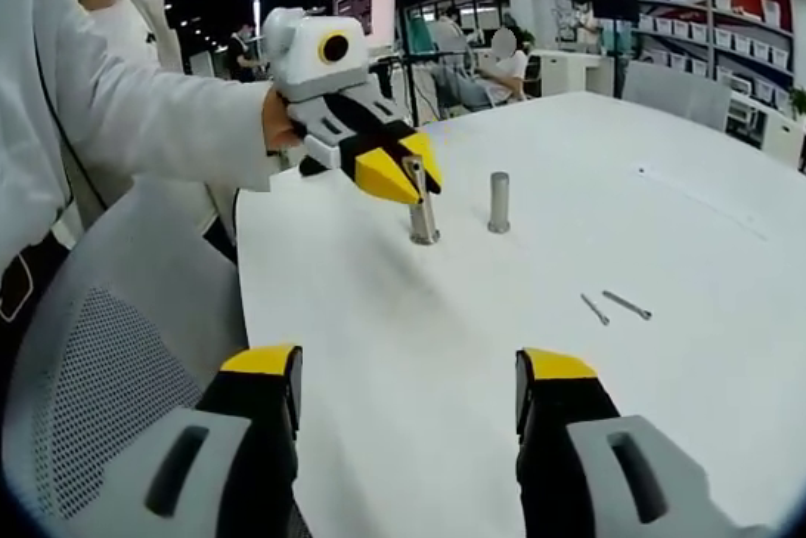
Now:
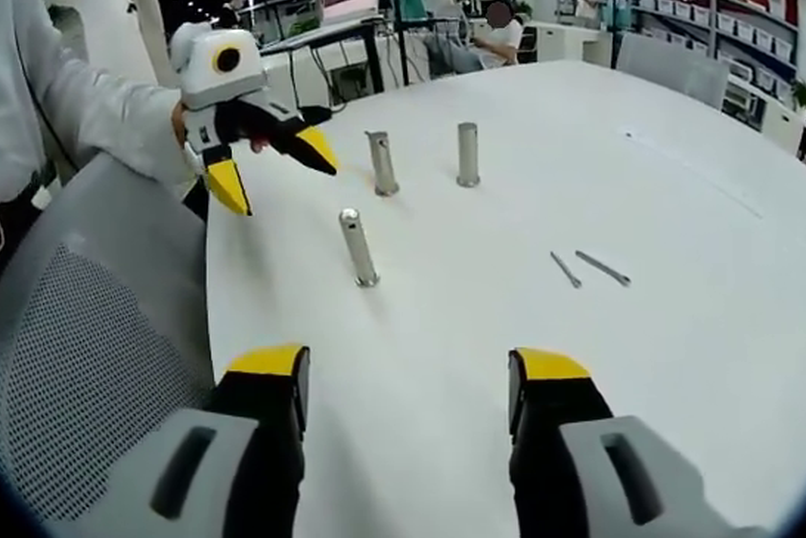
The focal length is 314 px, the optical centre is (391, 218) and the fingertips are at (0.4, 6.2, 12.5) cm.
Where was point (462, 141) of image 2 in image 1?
[495, 190]
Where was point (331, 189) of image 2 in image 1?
[367, 235]
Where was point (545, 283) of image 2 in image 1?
[575, 322]
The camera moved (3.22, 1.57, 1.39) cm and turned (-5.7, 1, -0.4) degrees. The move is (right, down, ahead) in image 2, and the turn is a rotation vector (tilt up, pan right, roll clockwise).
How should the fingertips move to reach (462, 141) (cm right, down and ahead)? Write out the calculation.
In image 1: (495, 190)
Lens distortion: small
Corrected for the turn = (495, 190) rotated by (5.7, -1, 0.4) degrees = (491, 159)
Disparity in x = 491 - 462 = 29 px
Pixels from centre = 491 - 391 = 100 px
Depth = (focal length * move right - pixels from centre * move ahead) / disparity = (314 * 3.22 - 100 * 1.39) / 29 = (1011.08 - 139) / 29 = 872.08 / 29 = 30.1 cm
Right of the camera ≈ 7.1 cm
Down from the camera ≈ -7.7 cm
From the fingertips = (right, down, depth) - fingertips = (7.1, -7.7, 30.1) - (0.4, 6.2, 12.5) = (6.7, -13.9, 17.6) cm
Between the fingers? no
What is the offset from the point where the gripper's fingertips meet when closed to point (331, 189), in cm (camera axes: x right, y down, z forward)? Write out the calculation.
In image 1: (367, 235)
Lens distortion: small
Corrected for the turn = (367, 235) rotated by (5.7, -1, 0.4) degrees = (361, 204)
Disparity in x = 361 - 331 = 30 px
Pixels from centre = 361 - 391 = -30 px
Depth = (focal length * move right - pixels from centre * move ahead) / disparity = (314 * 3.22 - (-30) * 1.39) / 30 = (1011.08 - (-41.7)) / 30 = 1052.78 / 30 = 35.1 cm
Right of the camera ≈ -6.9 cm
Down from the camera ≈ -3.2 cm
From the fingertips = (right, down, depth) - fingertips = (-6.9, -3.2, 35.1) - (0.4, 6.2, 12.5) = (-7.3, -9.4, 22.6) cm
Between the fingers? no
